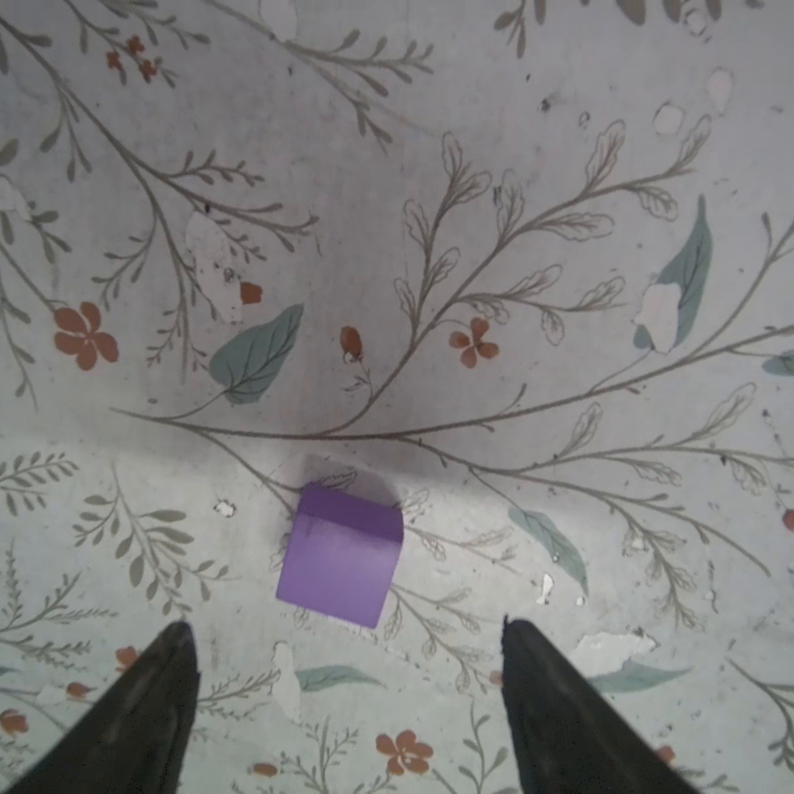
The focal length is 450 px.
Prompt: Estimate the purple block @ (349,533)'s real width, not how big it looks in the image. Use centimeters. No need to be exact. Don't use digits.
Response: three centimetres

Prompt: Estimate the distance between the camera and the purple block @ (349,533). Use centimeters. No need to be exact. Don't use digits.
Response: twelve centimetres

